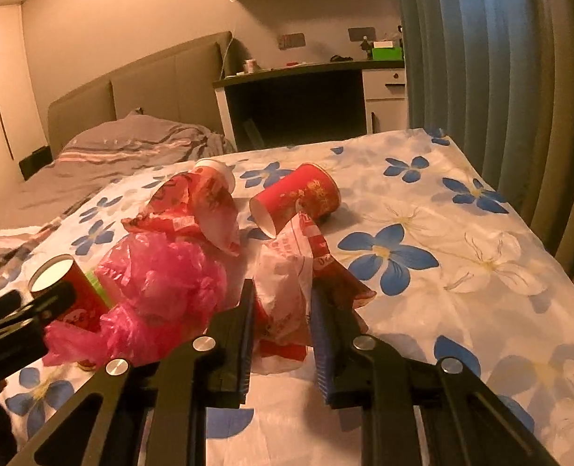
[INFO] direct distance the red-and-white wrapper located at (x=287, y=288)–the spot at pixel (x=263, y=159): 482 millimeters
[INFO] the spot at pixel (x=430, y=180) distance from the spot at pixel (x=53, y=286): 463 millimeters
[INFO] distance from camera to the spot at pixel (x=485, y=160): 555 millimeters
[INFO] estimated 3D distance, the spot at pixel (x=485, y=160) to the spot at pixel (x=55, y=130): 2833 millimeters
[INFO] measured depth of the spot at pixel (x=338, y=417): 153 millimeters
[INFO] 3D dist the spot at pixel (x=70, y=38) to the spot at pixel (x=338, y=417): 2923 millimeters
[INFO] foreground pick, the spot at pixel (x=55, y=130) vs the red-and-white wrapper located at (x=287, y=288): The red-and-white wrapper located at (x=287, y=288)
